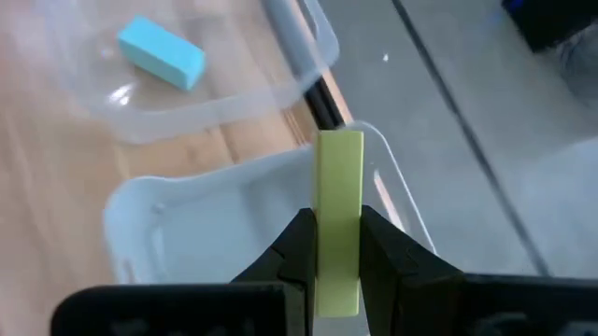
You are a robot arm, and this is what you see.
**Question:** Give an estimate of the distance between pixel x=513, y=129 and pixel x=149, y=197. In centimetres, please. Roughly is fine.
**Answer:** 215 cm

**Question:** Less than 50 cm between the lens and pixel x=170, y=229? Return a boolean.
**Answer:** true

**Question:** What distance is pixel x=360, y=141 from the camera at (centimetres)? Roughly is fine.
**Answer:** 10 cm

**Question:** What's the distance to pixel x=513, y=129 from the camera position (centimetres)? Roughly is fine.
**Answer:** 184 cm

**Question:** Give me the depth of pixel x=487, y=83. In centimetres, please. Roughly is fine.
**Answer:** 190 cm

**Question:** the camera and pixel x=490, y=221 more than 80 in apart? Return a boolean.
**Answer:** false

